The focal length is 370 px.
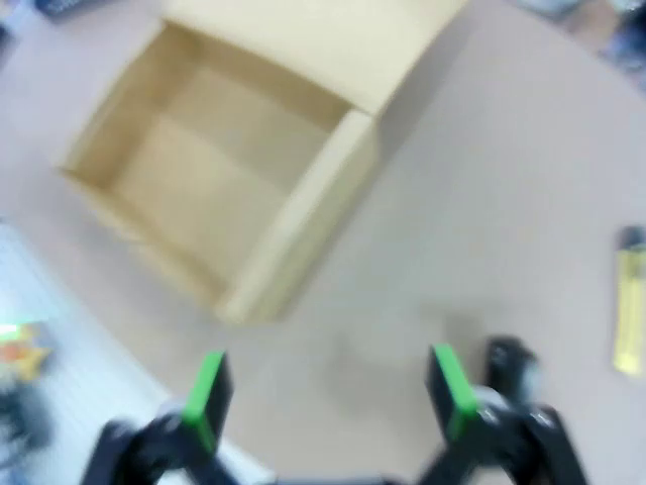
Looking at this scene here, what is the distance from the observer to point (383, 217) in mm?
320

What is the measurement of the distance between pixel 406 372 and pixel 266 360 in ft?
0.416

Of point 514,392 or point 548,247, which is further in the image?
point 548,247

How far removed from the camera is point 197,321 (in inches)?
13.31

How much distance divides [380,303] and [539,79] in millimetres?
290

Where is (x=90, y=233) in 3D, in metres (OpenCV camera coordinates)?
(-0.273, -0.019, 0.367)

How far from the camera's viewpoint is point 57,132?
391 mm

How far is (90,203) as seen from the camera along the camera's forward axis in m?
0.277

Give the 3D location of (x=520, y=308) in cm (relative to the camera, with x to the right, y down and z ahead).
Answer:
(17.7, 5.2, 29.4)

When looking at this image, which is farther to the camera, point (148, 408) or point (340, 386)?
point (148, 408)

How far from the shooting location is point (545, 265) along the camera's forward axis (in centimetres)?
29.4

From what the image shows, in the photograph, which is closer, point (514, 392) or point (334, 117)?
point (514, 392)

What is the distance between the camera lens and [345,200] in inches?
12.50

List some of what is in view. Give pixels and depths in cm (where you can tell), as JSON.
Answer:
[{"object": "knife", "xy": [632, 308], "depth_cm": 27.1}, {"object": "box", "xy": [304, 243]}]

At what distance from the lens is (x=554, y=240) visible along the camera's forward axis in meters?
0.295

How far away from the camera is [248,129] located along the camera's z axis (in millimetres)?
346

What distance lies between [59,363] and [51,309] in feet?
0.317
